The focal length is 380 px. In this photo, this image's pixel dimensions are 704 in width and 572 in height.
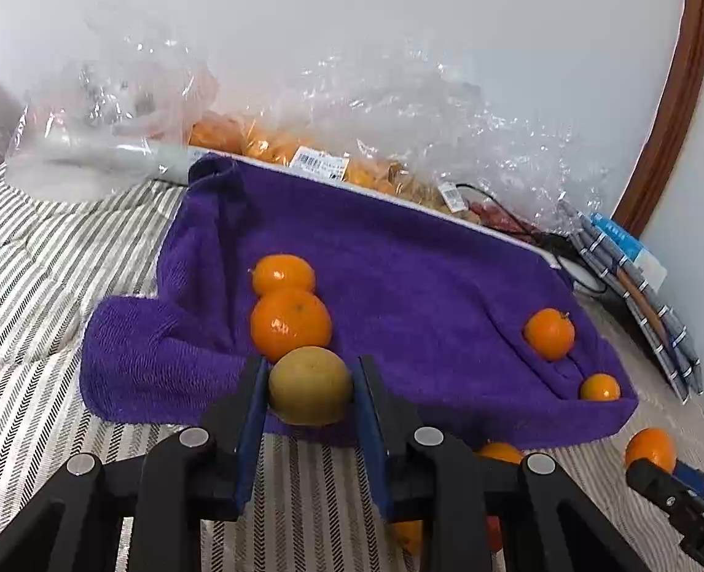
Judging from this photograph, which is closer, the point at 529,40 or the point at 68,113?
the point at 68,113

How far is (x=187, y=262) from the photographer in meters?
0.177

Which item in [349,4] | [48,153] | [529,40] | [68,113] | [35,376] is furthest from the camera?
[529,40]

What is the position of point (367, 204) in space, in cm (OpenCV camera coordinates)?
(1.4, -7.0, 32.2)

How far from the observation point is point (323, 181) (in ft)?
1.025

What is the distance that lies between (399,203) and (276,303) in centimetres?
19.3

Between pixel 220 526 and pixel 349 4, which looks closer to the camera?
pixel 220 526

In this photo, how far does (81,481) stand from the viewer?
55 mm

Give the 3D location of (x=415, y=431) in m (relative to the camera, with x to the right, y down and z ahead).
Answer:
(0.016, 0.034, 0.084)

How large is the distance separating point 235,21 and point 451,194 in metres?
0.324

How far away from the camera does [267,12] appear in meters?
0.348

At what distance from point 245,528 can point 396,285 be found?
8.03 inches

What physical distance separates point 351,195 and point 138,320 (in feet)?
0.736

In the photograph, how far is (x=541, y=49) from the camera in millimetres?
426

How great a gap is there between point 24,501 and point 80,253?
162 mm

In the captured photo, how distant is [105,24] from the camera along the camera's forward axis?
0.180m

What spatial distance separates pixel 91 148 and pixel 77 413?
0.166 metres

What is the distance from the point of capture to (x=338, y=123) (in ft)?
1.333

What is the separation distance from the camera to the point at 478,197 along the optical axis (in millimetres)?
447

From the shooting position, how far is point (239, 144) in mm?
371

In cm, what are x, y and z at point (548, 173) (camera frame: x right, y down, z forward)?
(28.0, -15.2, 46.3)

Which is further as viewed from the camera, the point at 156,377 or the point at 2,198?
the point at 2,198

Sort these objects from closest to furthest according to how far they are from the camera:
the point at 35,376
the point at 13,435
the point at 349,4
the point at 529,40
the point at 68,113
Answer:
the point at 13,435 < the point at 35,376 < the point at 68,113 < the point at 349,4 < the point at 529,40
